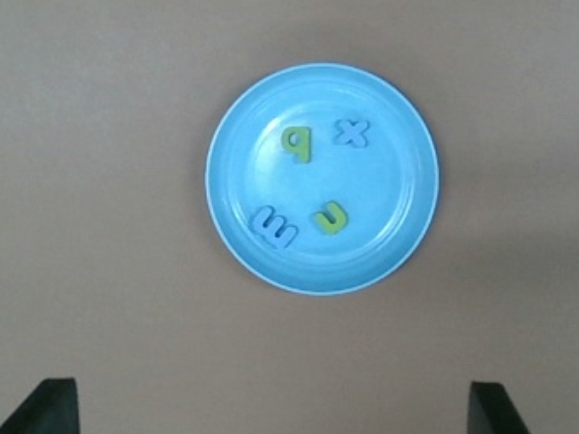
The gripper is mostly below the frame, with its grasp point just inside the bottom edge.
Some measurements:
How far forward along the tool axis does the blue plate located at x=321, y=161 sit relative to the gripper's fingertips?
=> 427 millimetres
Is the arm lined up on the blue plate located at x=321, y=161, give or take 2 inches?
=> yes
